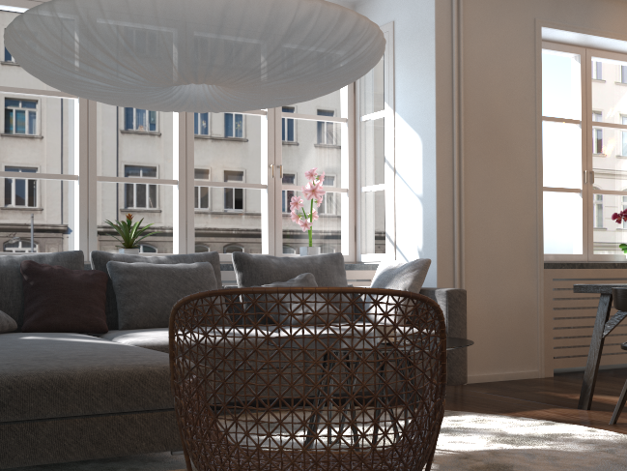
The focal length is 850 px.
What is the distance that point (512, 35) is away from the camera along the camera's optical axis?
612cm

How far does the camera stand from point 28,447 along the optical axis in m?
2.80

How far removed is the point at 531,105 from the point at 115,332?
340cm

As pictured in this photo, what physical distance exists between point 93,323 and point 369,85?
96.4ft

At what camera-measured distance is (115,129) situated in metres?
55.2

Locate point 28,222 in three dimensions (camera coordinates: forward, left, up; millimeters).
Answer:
(56472, 19209, 856)

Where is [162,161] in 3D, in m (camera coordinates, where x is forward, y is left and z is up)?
(55.24, 9.82, 4.78)

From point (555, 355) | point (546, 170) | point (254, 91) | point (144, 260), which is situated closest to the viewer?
point (254, 91)

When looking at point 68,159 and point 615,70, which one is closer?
point 615,70

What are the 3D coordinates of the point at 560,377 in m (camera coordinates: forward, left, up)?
(6.14, -1.74, -1.00)

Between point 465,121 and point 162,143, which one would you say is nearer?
point 465,121

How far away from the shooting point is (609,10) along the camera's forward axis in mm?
6626

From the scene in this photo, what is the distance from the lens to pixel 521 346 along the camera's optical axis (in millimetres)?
6052

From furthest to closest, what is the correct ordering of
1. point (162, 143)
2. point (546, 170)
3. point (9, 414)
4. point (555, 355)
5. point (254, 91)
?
1. point (162, 143)
2. point (546, 170)
3. point (555, 355)
4. point (254, 91)
5. point (9, 414)

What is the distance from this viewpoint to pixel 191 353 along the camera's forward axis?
6.69ft

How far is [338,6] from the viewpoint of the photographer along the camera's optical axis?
9.43 ft

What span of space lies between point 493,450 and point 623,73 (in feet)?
171

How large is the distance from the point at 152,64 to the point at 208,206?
52615 mm

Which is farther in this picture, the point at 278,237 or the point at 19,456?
the point at 278,237

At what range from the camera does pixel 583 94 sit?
6789 millimetres

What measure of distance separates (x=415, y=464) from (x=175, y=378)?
624 mm

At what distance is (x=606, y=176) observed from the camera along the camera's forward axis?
50.6m

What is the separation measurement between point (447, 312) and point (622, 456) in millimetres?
1653
